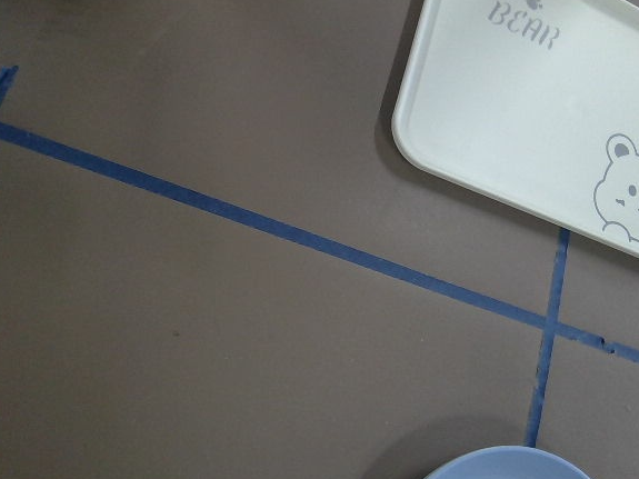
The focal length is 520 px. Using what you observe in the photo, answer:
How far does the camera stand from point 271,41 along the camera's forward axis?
36.4 centimetres

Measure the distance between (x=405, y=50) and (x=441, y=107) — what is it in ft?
0.17

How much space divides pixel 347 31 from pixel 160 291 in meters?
0.23

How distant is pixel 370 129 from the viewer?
371 millimetres

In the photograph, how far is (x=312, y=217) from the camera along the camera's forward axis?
13.63 inches

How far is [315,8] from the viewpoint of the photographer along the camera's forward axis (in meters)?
0.38

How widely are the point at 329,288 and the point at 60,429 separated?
0.574 ft

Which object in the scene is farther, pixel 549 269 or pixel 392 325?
pixel 549 269

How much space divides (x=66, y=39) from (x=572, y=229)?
376mm

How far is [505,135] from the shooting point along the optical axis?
397mm

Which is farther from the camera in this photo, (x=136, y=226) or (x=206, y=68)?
(x=206, y=68)

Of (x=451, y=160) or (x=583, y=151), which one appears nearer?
(x=451, y=160)

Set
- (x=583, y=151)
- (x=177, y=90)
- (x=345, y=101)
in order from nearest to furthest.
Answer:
(x=177, y=90), (x=345, y=101), (x=583, y=151)

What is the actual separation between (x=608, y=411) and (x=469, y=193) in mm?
192

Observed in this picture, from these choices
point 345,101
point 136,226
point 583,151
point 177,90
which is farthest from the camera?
point 583,151

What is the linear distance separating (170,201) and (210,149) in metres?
0.04

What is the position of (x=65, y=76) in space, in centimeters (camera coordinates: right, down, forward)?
(-15.8, -10.1, 32.2)

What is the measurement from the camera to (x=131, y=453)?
0.952 feet

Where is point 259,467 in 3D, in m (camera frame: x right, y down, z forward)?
(-0.036, 0.136, 0.307)

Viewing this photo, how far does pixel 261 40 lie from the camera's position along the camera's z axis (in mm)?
362

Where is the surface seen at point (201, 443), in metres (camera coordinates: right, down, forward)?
(-0.069, 0.120, 0.301)

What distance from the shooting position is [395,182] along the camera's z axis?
36.7cm

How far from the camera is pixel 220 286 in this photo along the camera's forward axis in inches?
12.65
